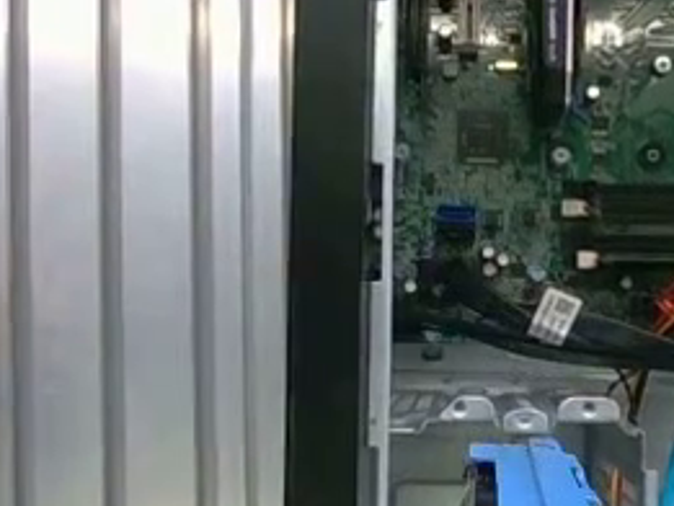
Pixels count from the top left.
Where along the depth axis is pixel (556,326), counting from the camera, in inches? 13.7 in
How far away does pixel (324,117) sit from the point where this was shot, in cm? 27.6 cm
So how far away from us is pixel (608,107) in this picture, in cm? 42.3 cm
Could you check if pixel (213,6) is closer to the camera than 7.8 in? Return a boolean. false
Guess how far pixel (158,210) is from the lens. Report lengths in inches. 18.2 in
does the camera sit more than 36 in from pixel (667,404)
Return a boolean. false
